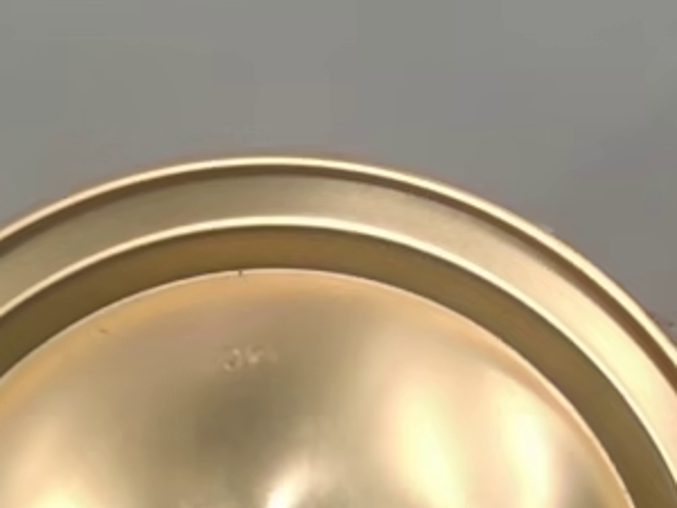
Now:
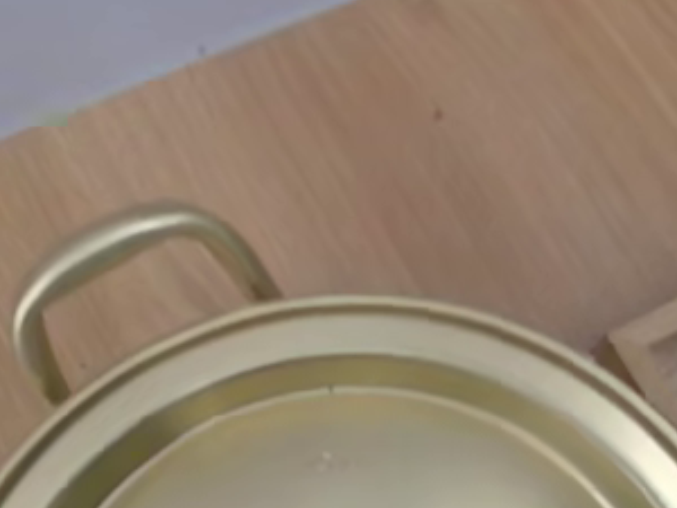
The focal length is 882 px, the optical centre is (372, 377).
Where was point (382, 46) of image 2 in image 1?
hidden
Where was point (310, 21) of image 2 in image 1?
hidden
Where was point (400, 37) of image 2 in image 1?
hidden
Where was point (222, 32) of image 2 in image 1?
hidden
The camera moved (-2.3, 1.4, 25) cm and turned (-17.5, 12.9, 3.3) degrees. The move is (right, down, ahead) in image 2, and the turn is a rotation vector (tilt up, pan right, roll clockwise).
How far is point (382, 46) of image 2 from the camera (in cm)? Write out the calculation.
Same point in image 1: hidden, so can't triangulate
Depth ≈ 29.5 cm
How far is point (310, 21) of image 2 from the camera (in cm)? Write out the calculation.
Same point in image 1: hidden, so can't triangulate
Depth ≈ 29.7 cm
